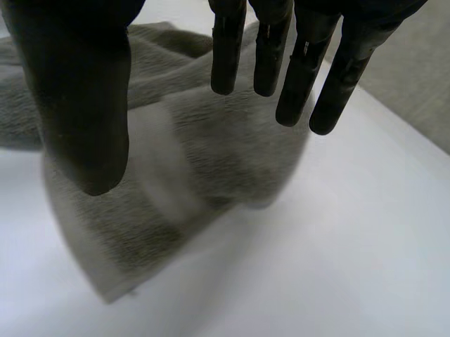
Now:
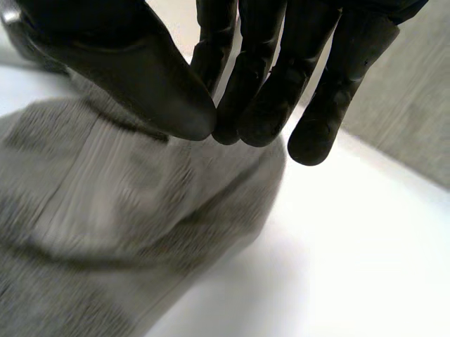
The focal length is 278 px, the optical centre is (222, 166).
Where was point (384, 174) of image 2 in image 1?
[410, 151]
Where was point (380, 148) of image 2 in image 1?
[412, 123]
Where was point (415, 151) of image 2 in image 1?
[448, 129]
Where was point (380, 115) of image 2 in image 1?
[420, 88]
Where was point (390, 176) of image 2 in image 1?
[415, 153]
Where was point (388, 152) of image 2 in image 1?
[420, 127]
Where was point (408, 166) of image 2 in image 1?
[438, 144]
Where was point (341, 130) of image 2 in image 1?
[375, 99]
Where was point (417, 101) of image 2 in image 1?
out of view
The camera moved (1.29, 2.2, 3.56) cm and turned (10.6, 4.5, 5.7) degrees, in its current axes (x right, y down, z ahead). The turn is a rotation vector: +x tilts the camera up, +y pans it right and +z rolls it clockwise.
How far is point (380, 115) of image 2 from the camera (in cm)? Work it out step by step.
In image 1: (420, 88)
Lens distortion: small
Without the rotation = (420, 88) rotated by (-10.6, -4.5, -5.7) degrees = (377, 127)
Shift in y = 127 - 115 = 12 px
Pixels from centre = 127 - 166 = -39 px
Depth = (focal length * move down - pixels from centre * move ahead) / shift = (278 * 2.2 - (-39) * 3.56) / 12 = (611.6 - (-138.84)) / 12 = 750.44 / 12 = 62.5 cm
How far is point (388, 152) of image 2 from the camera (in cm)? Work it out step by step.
In image 1: (420, 127)
Lens distortion: small
Without the rotation = (420, 127) rotated by (-10.6, -4.5, -5.7) degrees = (384, 162)
Shift in y = 162 - 152 = 10 px
Pixels from centre = 162 - 166 = -4 px
Depth = (focal length * move down - pixels from centre * move ahead) / shift = (278 * 2.2 - (-4) * 3.56) / 10 = (611.6 - (-14.24)) / 10 = 625.84 / 10 = 62.6 cm
